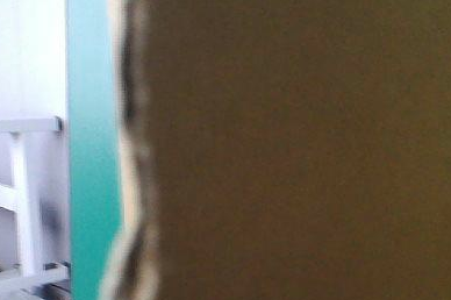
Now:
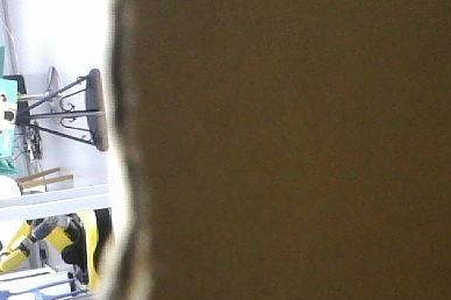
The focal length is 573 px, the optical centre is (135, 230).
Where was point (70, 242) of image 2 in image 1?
out of view
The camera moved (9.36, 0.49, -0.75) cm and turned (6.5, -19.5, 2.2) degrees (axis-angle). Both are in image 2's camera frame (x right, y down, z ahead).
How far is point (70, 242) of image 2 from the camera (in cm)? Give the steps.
In image 1: out of view, so can't triangulate
Depth ≈ 511.2 cm
